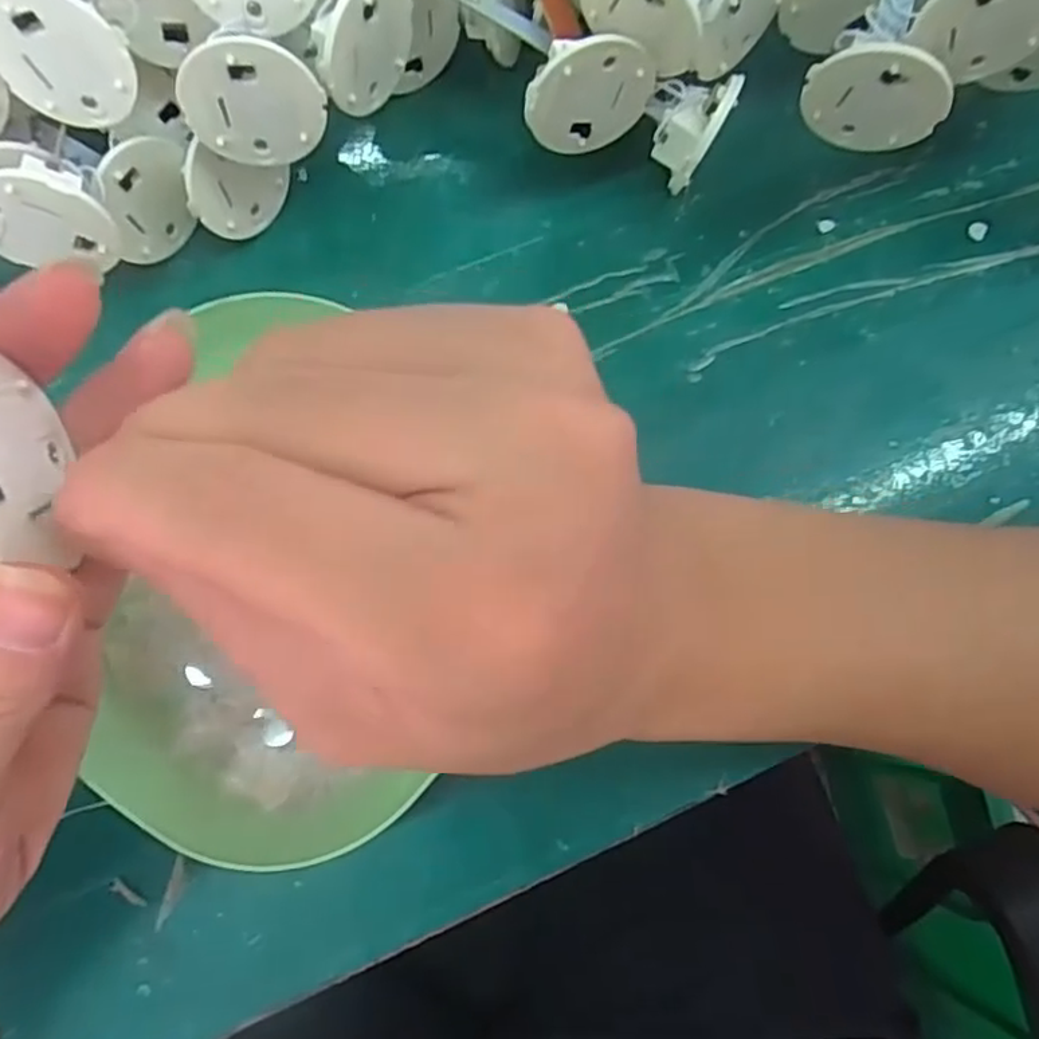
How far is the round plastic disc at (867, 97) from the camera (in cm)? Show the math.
Edges: (799, 98), (953, 97)
Real size ≈ 4.4 cm
Size in pixels = √((953 - 799)² + (98 - 97)²) = 154 px
Focal length ≈ 770 px
Depth = focal length · real size / size in pixels = 770 · 4.4 / 154 = 22.0 cm
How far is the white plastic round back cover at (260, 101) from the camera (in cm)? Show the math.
Edges: (176, 98), (327, 99)
Real size ≈ 4.3 cm
Size in pixels = √((327 - 176)² + (99 - 98)²) = 151 px
Depth = focal length · real size / size in pixels = 770 · 4.3 / 151 = 21.9 cm
